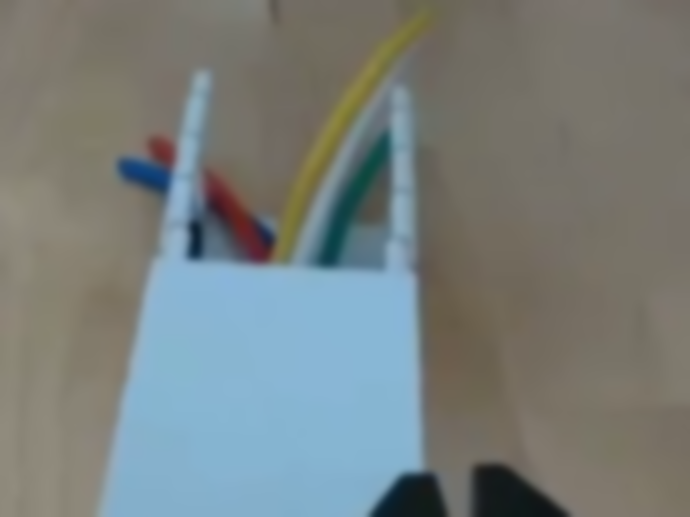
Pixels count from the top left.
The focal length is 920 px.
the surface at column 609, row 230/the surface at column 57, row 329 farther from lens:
surface at column 609, row 230
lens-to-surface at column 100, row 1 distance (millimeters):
309
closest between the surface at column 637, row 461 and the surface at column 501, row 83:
surface at column 637, row 461
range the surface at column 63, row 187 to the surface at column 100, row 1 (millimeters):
87
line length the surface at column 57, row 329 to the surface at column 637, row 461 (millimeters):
138
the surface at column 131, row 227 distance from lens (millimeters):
242
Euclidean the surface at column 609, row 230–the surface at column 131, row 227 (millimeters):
129
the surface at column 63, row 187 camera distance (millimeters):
250
